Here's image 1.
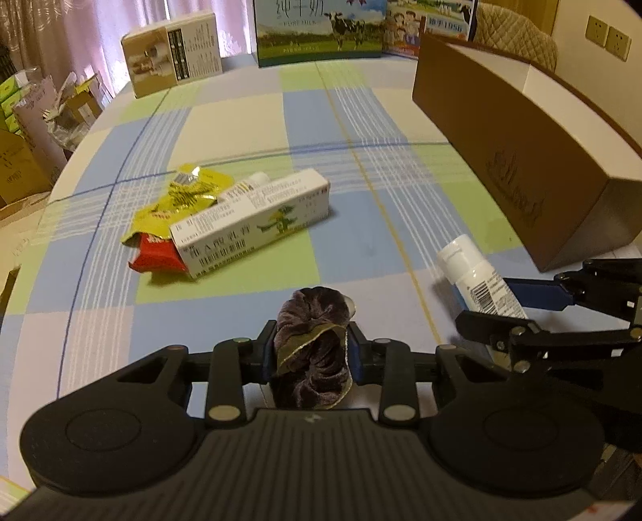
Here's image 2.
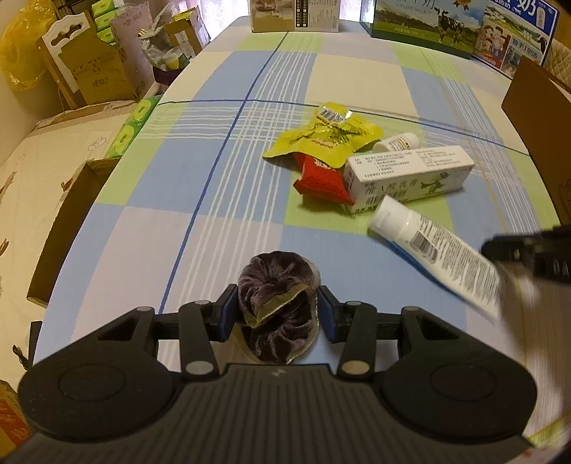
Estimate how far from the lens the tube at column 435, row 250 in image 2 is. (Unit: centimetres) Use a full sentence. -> As far as I can tell, the tube at column 435, row 250 in image 2 is 16.5cm from the camera.
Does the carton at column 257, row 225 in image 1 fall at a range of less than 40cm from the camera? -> Yep.
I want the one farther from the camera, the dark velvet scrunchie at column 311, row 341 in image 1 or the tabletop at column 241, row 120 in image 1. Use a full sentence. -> Measured from the camera, the farther of the dark velvet scrunchie at column 311, row 341 in image 1 and the tabletop at column 241, row 120 in image 1 is the tabletop.
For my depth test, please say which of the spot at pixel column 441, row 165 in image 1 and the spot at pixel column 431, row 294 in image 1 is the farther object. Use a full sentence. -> Between the spot at pixel column 441, row 165 in image 1 and the spot at pixel column 431, row 294 in image 1, the object deeper in the scene is the spot at pixel column 441, row 165 in image 1.
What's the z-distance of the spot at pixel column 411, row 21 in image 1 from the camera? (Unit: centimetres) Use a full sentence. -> Looking through the camera, the spot at pixel column 411, row 21 in image 1 is about 47.9cm away.
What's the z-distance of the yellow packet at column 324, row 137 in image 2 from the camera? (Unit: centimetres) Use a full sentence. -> Looking through the camera, the yellow packet at column 324, row 137 in image 2 is about 22.6cm away.
